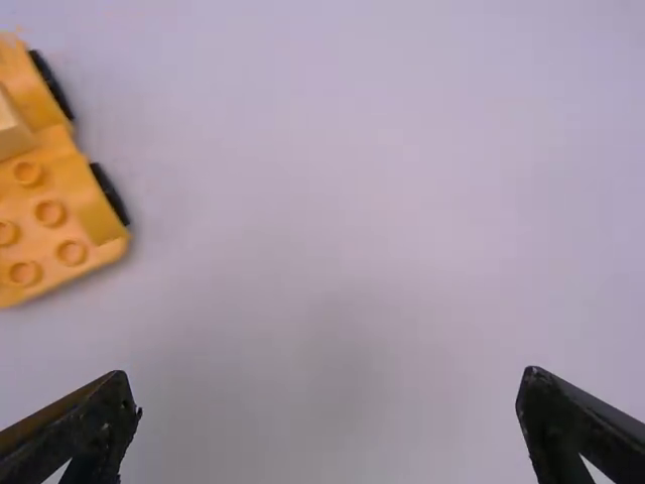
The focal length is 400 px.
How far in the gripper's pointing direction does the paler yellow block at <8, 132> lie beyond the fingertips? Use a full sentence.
Measured along the approach axis, the fingertips are short of the paler yellow block at <8, 132> by 5.8 centimeters.
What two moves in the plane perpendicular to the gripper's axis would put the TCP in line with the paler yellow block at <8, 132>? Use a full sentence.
In the gripper's own frame, pointing the fingers straight at the paler yellow block at <8, 132> calls for a shift of 10.2 centimeters to the left and 5.1 centimeters up.
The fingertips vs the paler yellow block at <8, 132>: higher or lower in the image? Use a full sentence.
In the image, the fingertips appear lower than the paler yellow block at <8, 132>.
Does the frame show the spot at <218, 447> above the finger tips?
No.
